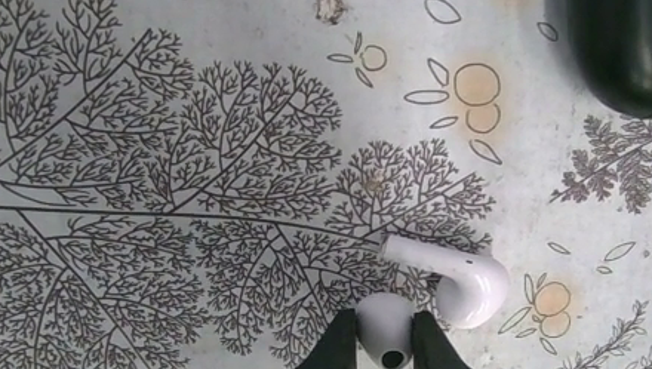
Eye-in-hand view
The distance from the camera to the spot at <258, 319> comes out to 15 cm.
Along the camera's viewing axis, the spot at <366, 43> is 14 cm out.
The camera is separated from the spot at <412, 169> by 15 cm.
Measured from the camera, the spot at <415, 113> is 14 cm away.
